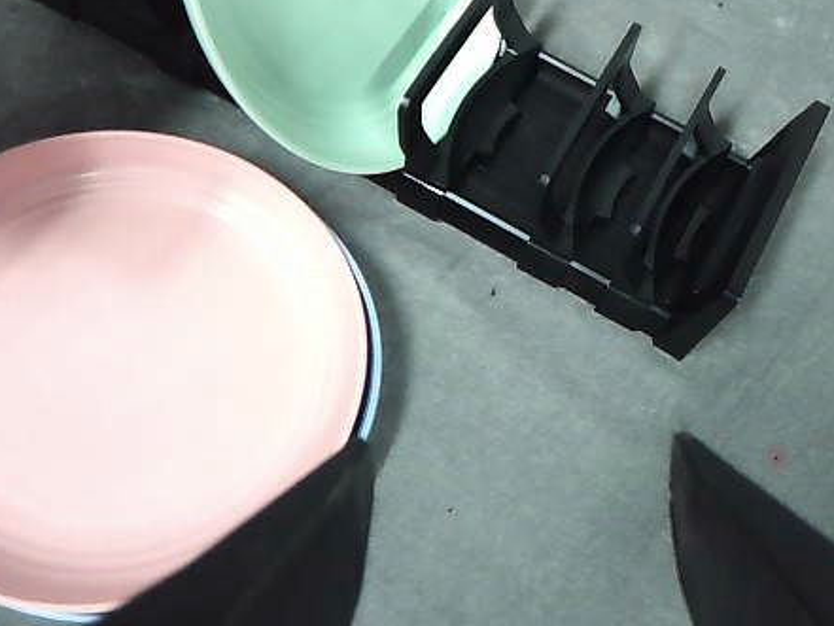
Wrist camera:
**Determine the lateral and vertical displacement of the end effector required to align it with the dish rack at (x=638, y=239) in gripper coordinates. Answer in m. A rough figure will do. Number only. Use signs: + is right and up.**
(0.05, -0.06)

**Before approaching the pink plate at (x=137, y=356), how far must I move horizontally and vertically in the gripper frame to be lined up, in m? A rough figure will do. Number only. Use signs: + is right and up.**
(-0.17, -0.11)

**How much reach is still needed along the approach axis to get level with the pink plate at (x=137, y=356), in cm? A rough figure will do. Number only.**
24

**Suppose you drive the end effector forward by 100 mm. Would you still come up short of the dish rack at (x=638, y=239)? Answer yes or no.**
Yes

